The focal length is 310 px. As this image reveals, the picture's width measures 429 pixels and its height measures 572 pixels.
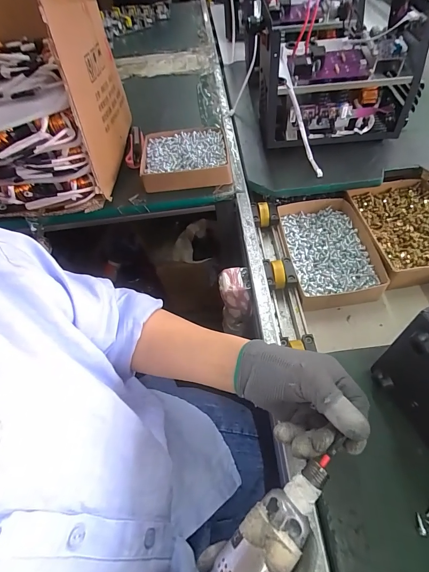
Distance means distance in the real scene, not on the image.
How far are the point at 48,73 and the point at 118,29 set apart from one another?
0.778 metres

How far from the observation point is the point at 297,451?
0.267m

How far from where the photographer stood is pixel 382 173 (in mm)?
562

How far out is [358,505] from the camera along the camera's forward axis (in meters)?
0.314

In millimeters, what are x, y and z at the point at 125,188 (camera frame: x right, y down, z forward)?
(-195, -218, 687)

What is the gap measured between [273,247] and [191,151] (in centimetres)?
25.4

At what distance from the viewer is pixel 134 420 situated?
1.092 feet

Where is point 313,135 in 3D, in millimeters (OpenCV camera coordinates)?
(202, -307, 602)

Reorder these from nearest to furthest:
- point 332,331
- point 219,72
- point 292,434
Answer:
1. point 292,434
2. point 332,331
3. point 219,72

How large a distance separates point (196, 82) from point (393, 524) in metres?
0.979

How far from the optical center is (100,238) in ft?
3.722

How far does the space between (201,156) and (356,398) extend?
50.0 centimetres

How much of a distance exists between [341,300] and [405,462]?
0.239m

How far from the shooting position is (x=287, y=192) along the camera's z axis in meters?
0.567

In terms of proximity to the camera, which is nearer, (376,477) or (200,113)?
(376,477)

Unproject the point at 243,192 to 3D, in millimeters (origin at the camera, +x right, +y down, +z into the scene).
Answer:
(56, -178, 574)

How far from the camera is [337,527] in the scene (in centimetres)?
30.7

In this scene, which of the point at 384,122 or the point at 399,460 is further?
the point at 384,122

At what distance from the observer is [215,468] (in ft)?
1.457

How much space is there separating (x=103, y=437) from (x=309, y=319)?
34.4 cm

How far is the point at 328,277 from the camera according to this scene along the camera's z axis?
52.8 cm

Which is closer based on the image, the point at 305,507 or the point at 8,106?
the point at 305,507

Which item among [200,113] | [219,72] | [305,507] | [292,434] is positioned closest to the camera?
[305,507]
